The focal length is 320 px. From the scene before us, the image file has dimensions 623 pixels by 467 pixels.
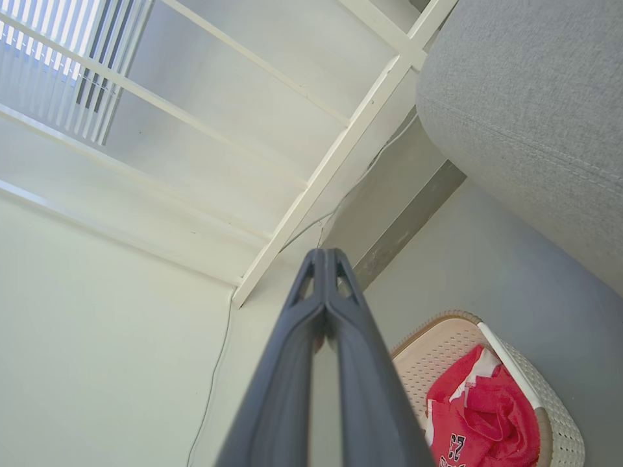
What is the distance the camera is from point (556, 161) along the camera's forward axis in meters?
0.207

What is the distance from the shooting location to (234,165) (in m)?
1.056

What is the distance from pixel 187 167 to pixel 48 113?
38.2 centimetres

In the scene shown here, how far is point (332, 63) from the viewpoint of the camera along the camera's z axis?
92.0 cm

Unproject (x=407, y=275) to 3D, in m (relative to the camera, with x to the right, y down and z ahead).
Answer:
(0.232, 0.099, 0.749)

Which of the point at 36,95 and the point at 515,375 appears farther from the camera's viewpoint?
the point at 36,95

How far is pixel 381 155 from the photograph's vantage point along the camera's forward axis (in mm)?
993

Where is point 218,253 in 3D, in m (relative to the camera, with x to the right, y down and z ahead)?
(-0.302, 0.065, 1.041)

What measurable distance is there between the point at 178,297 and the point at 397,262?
0.658 metres

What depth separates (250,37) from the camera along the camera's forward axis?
0.860m

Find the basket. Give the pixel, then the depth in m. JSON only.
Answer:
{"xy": [561, 428], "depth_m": 0.306}

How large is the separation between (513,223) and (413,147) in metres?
0.372

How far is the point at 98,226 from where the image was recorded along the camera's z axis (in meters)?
0.875

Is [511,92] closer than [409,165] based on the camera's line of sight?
Yes

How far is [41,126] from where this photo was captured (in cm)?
74.3

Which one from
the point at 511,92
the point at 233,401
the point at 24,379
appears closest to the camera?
the point at 511,92

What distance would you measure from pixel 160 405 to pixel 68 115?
85.2cm

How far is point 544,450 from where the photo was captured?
0.903ft
